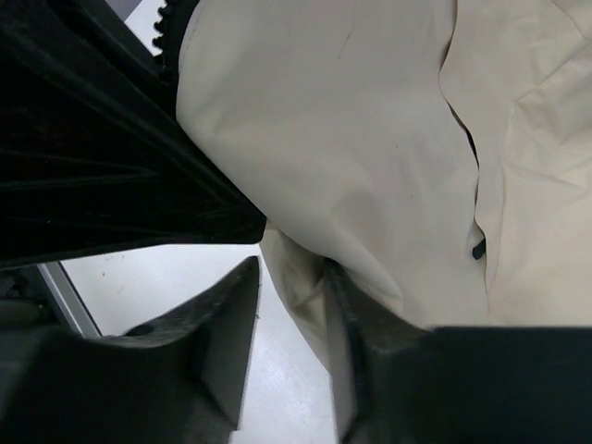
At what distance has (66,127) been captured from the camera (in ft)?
0.252

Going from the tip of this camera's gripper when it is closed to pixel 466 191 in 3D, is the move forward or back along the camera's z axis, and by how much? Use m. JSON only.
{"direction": "forward", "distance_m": 0.094}

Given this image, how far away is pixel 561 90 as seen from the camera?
0.248 meters

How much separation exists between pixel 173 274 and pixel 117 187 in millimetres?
322

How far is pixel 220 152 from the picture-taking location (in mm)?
91

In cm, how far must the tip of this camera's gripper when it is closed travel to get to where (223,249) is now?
24.0

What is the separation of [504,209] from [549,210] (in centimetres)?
3.7

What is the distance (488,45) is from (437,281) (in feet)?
0.541

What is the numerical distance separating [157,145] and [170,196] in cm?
1.6

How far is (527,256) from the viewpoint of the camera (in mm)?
254

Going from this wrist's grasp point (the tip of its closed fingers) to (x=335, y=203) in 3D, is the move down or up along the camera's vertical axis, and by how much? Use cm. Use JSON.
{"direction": "up", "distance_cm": 2.4}

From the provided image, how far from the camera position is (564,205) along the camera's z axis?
10.32 inches

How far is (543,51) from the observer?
243 mm

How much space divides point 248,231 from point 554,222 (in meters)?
0.248

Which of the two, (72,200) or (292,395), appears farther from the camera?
(292,395)

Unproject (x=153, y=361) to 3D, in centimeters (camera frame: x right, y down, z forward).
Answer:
(-1.8, 1.7, 4.4)

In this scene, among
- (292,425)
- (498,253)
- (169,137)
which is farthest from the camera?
(292,425)

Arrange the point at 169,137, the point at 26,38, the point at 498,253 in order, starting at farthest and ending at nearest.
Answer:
1. the point at 498,253
2. the point at 169,137
3. the point at 26,38

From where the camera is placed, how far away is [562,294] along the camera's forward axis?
24.6cm

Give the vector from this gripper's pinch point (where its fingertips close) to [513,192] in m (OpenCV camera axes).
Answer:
(0.156, -0.038, 0.110)

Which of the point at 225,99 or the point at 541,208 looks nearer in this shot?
the point at 225,99

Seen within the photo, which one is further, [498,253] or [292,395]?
[292,395]

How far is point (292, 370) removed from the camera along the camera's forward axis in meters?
0.323

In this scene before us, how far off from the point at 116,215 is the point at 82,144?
21 millimetres

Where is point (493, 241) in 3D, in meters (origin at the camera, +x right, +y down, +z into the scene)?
(0.130, 0.016, 0.248)

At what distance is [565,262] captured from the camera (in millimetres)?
252

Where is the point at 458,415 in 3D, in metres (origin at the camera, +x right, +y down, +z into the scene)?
(0.013, 0.016, 0.029)
